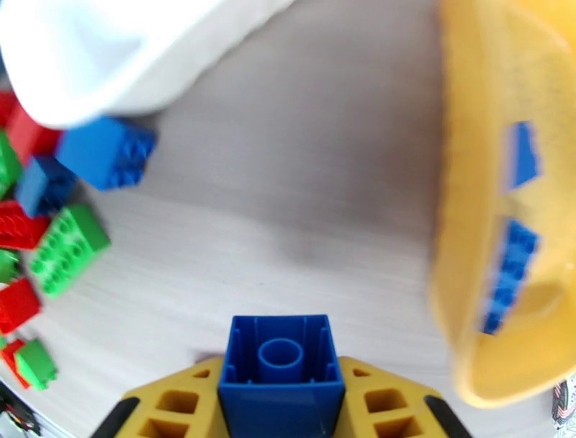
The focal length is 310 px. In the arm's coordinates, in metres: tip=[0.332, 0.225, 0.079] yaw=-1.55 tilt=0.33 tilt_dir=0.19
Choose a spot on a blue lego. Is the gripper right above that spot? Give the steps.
Blue lego: at (265, 399)
Going straight down, the gripper lands at: (293, 372)
Offset right in the picture: about -0.006 m
Offset up in the picture: about 0.009 m, ignoring height (the point only appears below the landing spot because of the viewpoint)
Picture right, in the arm's axes = (cos(yaw), sin(yaw)) = (cos(-1.55), sin(-1.55)) = (0.021, -1.000)
Picture up, in the arm's axes = (-sin(yaw), cos(yaw)) = (1.000, 0.021)
Move = offset right * picture right + offset up * picture up = -0.006 * (0.021, -1.000) + 0.009 * (1.000, 0.021) = (0.009, 0.006) m
Target = tip + move = (0.332, 0.225) + (0.009, 0.006) = (0.341, 0.231) m
Distance to move = sqrt(0.009^2 + 0.006^2) = 0.011 m
Lined up (within 0.02 m)? 0.011 < 0.02, so yes
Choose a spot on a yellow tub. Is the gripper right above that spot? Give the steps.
Yellow tub: at (508, 49)
Going straight down, the gripper lands at: (293, 372)
Offset right in the picture: about 0.133 m
Offset up in the picture: about 0.146 m
Picture right, in the arm's axes = (cos(yaw), sin(yaw)) = (cos(-1.55), sin(-1.55)) = (0.021, -1.000)
Picture up, in the arm's axes = (-sin(yaw), cos(yaw)) = (1.000, 0.021)
Move = offset right * picture right + offset up * picture up = 0.133 * (0.021, -1.000) + 0.146 * (1.000, 0.021) = (0.149, -0.130) m
Target = tip + move = (0.332, 0.225) + (0.149, -0.130) = (0.481, 0.095) m
Distance to move = sqrt(0.149^2 + (-0.130)^2) = 0.198 m
Lined up (within 0.02 m)? 0.198 >= 0.02, so no
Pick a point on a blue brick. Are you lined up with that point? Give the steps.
Blue brick: at (45, 187)
Going straight down, the gripper lands at: (293, 372)
Offset right in the picture: about -0.135 m
Offset up in the picture: about 0.064 m
Picture right, in the arm's axes = (cos(yaw), sin(yaw)) = (cos(-1.55), sin(-1.55)) = (0.021, -1.000)
Picture up, in the arm's axes = (-sin(yaw), cos(yaw)) = (1.000, 0.021)
Move = offset right * picture right + offset up * picture up = -0.135 * (0.021, -1.000) + 0.064 * (1.000, 0.021) = (0.061, 0.136) m
Target = tip + move = (0.332, 0.225) + (0.061, 0.136) = (0.393, 0.361) m
Distance to move = sqrt(0.061^2 + 0.136^2) = 0.149 m
Lined up (within 0.02 m)? 0.149 >= 0.02, so no
